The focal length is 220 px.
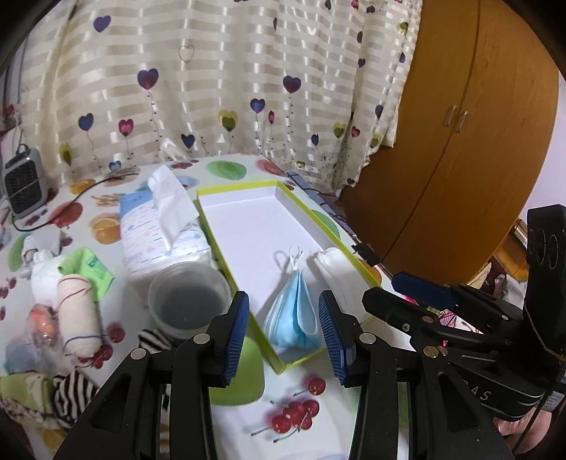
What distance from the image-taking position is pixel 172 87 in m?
0.42

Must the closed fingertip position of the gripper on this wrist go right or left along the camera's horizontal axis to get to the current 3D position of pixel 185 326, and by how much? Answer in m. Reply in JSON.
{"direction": "left", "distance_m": 0.070}

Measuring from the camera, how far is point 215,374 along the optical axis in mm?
63

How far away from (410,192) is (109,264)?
39.74 inches

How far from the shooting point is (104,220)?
0.27 meters

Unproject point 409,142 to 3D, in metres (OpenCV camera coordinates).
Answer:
(0.541, -0.417, 0.746)

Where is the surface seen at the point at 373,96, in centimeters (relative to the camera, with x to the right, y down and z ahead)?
(36.0, -57.2, 67.2)

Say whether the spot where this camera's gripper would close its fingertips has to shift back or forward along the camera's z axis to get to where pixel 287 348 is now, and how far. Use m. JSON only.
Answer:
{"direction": "forward", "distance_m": 0.059}

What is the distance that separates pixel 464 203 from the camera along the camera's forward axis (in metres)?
0.61

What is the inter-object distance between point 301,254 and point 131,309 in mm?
227

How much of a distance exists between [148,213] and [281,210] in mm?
227

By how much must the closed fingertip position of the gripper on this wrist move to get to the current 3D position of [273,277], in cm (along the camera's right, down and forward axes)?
(-1.1, 1.0, 13.1)

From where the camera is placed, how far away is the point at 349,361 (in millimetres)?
69

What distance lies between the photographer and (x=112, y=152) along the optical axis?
410mm

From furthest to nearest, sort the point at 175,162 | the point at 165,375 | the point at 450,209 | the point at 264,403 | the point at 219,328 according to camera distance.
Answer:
the point at 450,209
the point at 175,162
the point at 264,403
the point at 219,328
the point at 165,375

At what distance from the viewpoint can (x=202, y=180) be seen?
40.5 centimetres

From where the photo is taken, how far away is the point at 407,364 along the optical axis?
61mm

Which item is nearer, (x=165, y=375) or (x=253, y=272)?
(x=165, y=375)

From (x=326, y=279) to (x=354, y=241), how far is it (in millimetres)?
134

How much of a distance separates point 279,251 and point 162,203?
0.16 meters

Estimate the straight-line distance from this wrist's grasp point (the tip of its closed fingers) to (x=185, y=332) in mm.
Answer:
76

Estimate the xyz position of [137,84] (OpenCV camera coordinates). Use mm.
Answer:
(-382, -412, 365)

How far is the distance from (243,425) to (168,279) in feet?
0.47

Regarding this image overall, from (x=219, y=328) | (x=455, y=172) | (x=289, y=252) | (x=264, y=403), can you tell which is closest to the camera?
(x=219, y=328)

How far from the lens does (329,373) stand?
186 mm

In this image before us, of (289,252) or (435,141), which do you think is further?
(435,141)
